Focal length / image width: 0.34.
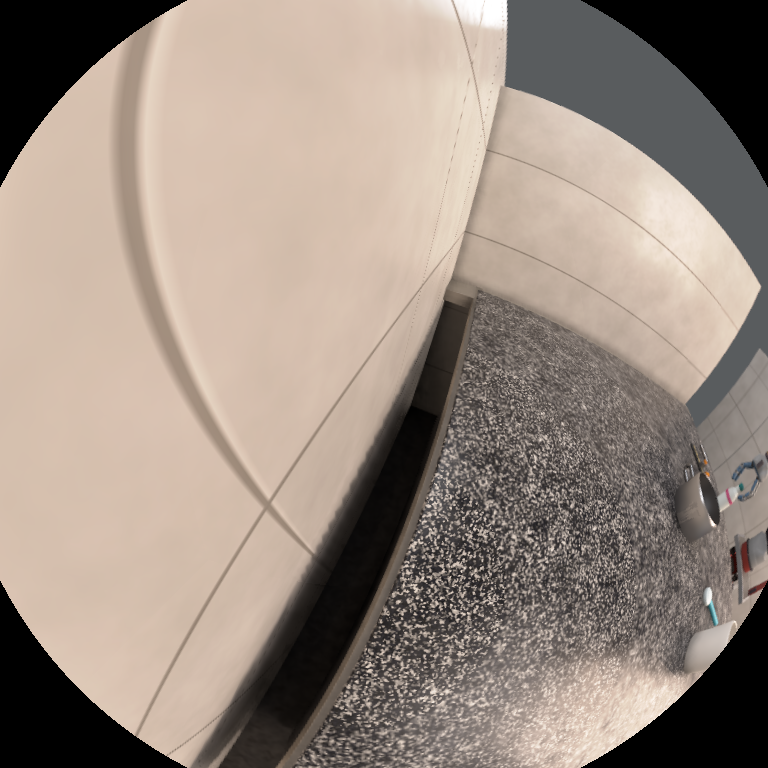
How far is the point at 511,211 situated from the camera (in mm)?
729

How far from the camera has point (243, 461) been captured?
9.8cm

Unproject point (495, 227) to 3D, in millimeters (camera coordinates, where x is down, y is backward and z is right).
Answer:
(-590, -795, 421)

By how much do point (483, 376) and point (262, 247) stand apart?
1.846 ft

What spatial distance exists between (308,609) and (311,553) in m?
0.578

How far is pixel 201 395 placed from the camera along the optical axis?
0.065 m

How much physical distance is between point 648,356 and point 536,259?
757 millimetres

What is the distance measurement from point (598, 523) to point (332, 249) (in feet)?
1.922

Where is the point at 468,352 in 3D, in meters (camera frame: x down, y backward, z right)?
(-0.078, -0.618, 0.209)

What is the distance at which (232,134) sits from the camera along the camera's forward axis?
34 mm

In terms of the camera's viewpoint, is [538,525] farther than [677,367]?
No

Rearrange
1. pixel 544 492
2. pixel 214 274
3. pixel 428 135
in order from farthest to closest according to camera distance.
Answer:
1. pixel 544 492
2. pixel 428 135
3. pixel 214 274

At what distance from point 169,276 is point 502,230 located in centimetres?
105.7

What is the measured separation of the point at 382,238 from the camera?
6.05 inches

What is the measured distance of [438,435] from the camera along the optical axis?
0.451 m

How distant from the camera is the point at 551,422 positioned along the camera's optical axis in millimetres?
493

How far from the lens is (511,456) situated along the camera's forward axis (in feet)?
1.378

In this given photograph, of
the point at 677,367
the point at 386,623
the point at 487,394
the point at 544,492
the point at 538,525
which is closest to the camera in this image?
the point at 386,623

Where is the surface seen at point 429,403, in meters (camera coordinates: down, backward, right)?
(0.116, -1.528, 0.271)

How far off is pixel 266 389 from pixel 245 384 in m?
0.015

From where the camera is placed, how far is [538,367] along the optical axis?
0.630 metres

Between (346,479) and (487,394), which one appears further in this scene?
(487,394)
